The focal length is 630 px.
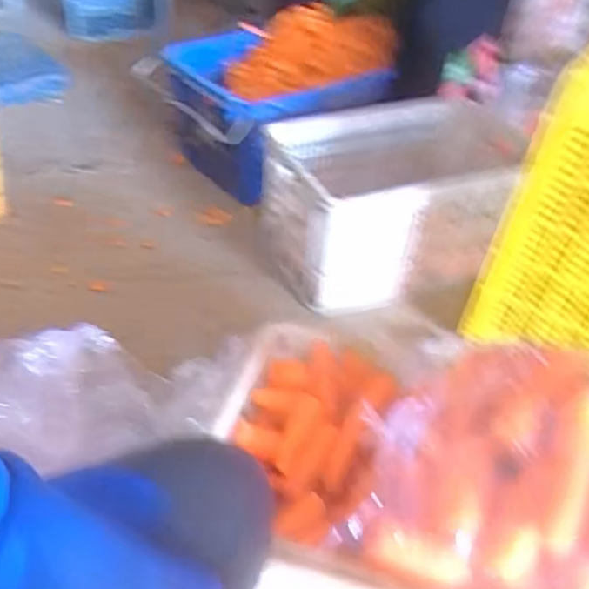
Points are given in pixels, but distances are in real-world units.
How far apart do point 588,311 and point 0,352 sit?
1017 millimetres

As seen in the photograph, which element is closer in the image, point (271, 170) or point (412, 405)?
point (412, 405)

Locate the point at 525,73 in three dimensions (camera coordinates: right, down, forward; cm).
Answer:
(61.4, -58.4, 192.5)

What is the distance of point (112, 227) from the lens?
63.45 inches

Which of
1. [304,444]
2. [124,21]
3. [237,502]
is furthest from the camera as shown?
[124,21]

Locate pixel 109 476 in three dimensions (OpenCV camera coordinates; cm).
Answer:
(-14.2, 13.9, 44.6)

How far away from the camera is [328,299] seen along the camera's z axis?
1414 millimetres

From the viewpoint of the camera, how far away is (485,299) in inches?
51.04

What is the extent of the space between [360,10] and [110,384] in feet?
4.514

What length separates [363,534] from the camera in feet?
1.983

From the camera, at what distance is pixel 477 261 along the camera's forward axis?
135.6cm

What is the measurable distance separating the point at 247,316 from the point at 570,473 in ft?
2.601

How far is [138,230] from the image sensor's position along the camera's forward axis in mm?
1606

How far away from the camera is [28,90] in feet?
6.785

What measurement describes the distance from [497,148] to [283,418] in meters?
0.956

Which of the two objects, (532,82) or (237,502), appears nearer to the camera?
(237,502)

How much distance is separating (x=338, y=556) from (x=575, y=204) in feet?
2.506

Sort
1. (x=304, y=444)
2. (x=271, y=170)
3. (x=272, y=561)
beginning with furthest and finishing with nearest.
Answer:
(x=271, y=170), (x=304, y=444), (x=272, y=561)

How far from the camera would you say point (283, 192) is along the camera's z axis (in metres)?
1.466

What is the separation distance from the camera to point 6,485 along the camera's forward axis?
332 mm

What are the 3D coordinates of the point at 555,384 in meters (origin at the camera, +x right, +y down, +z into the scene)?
(0.257, 0.098, 0.666)

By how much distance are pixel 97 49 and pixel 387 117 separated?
1.324m

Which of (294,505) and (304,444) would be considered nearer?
(294,505)
